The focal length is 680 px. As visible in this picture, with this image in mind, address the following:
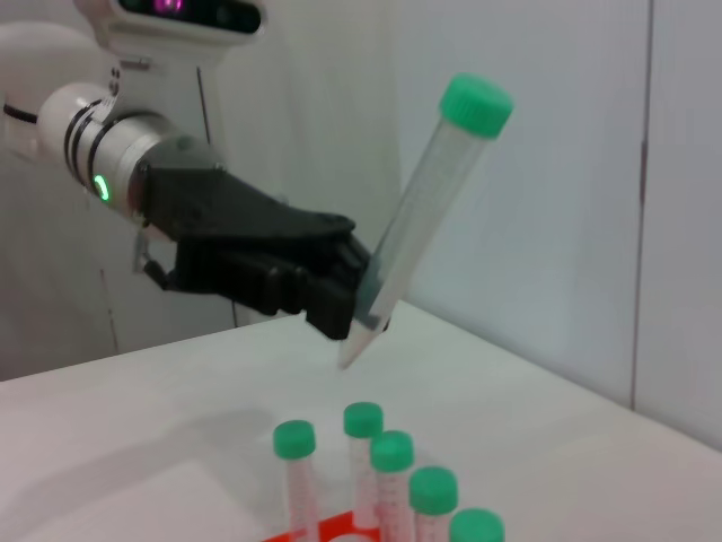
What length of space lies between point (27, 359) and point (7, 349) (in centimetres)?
6.6

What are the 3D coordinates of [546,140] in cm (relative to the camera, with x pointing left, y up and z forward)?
(-16.6, 12.3, 63.8)

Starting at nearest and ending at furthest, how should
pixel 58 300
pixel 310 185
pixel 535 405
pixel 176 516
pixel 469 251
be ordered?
pixel 176 516 < pixel 535 405 < pixel 469 251 < pixel 310 185 < pixel 58 300

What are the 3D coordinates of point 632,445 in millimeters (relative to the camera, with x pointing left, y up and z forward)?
(-207, -136, 542)

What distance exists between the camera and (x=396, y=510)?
305mm

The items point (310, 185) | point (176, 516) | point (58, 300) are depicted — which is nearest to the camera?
point (176, 516)

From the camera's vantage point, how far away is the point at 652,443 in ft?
1.781

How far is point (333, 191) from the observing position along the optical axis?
1.403m

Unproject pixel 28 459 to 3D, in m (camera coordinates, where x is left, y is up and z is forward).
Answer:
(0.299, -0.164, 0.607)

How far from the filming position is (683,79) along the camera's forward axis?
0.496 m

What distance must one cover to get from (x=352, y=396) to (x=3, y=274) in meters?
1.759

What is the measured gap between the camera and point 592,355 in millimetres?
639

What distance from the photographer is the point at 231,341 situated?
2.780 ft

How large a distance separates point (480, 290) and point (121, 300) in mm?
1659

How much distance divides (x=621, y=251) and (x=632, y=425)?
14.5 cm

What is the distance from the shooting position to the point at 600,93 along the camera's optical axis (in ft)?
1.865

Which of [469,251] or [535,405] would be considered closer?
[535,405]

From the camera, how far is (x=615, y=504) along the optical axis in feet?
1.546

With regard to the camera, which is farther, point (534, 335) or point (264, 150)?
point (264, 150)

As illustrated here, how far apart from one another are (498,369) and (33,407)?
1.569ft

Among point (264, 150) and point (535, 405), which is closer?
point (535, 405)

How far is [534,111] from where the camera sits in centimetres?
64.5

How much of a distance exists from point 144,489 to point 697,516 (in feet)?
1.323
